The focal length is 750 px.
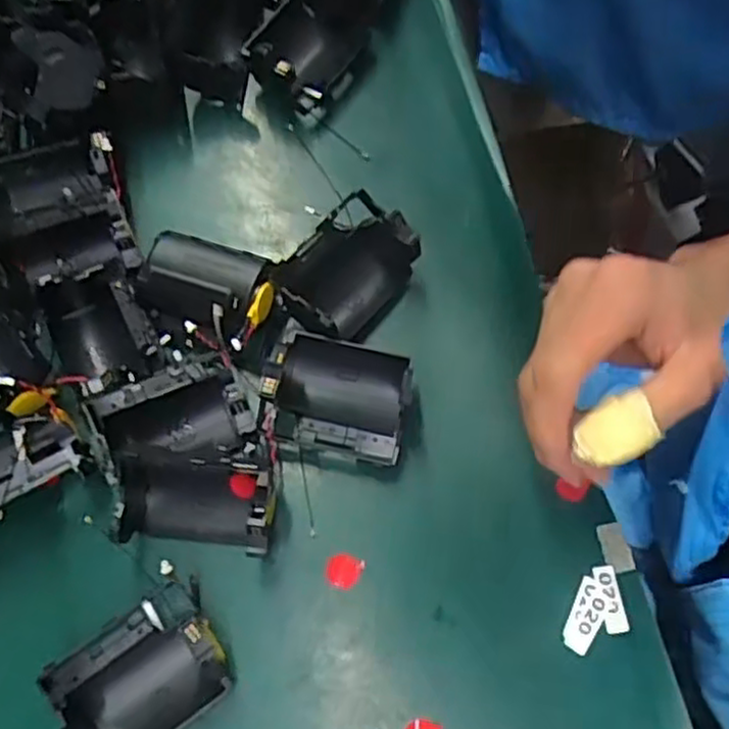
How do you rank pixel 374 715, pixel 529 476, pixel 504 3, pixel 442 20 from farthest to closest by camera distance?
pixel 504 3 → pixel 442 20 → pixel 529 476 → pixel 374 715

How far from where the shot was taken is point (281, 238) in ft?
1.42

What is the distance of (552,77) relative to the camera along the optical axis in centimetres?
68.5

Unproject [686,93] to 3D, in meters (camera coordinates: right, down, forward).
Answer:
(0.261, -0.220, 0.609)

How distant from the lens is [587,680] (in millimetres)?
344

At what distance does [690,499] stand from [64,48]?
0.38 meters

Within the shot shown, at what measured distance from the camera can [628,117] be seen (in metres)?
0.65

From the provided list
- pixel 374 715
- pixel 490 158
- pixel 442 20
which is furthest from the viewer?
pixel 442 20

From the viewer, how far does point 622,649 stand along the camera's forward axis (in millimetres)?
348

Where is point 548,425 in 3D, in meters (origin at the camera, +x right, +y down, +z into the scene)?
(0.076, 0.025, 0.308)

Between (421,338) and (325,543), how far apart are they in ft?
0.40

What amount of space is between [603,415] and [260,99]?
298mm

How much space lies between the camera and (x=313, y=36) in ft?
1.62

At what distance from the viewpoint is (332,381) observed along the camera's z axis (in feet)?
1.26

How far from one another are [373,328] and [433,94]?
0.17 metres

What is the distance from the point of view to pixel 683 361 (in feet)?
1.00

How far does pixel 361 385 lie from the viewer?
0.38m

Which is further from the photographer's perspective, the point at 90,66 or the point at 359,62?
the point at 359,62

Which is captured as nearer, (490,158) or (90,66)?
(90,66)

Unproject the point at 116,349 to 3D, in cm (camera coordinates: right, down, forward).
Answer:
(-13.1, -0.8, 39.9)

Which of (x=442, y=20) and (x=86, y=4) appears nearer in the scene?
(x=86, y=4)

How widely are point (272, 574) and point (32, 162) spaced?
277 millimetres

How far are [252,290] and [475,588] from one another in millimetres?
182
